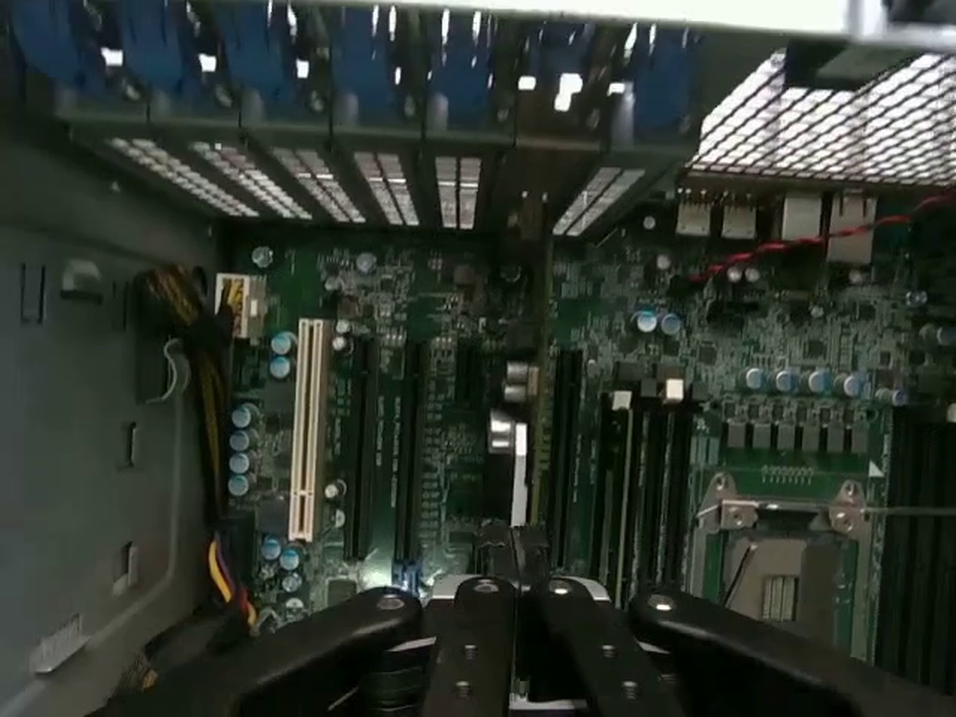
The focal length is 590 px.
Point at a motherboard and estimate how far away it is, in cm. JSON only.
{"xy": [616, 392], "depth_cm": 22.1}
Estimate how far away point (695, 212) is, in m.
0.224
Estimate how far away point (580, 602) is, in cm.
10.4
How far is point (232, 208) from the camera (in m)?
0.208
